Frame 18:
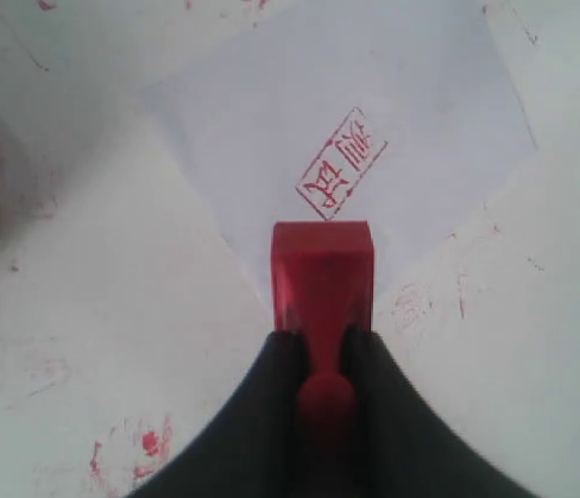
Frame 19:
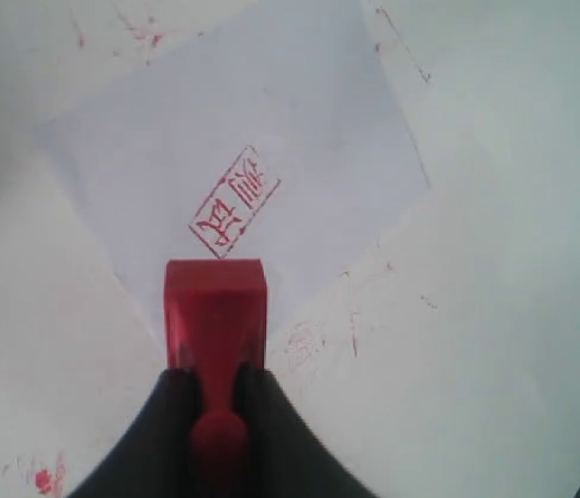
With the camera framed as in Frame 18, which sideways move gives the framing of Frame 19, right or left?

right

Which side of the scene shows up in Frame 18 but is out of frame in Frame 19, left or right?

left

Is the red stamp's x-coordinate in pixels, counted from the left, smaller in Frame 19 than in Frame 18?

yes

